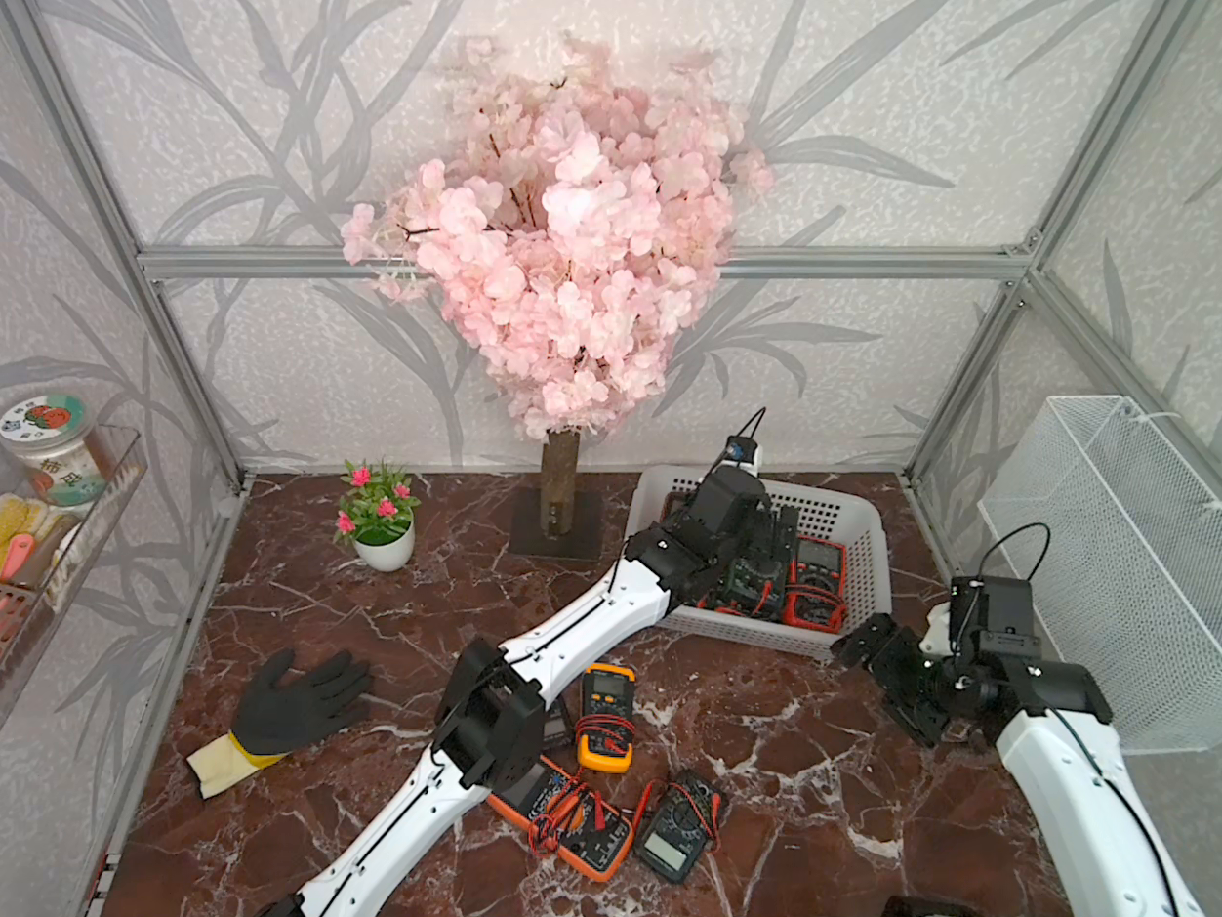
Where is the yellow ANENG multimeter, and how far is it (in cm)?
(606, 734), 88.8 cm
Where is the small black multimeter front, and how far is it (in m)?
(675, 820), 0.827 m
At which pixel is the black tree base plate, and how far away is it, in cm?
(582, 547), 113.2 cm
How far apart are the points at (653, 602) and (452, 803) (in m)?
0.269
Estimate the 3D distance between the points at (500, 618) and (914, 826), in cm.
58.7
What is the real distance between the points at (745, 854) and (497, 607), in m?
0.460
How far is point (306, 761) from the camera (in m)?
0.909
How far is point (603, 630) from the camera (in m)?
0.687
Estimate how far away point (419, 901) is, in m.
0.807
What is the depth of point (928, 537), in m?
1.172
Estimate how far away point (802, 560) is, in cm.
104.1
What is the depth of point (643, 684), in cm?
97.9
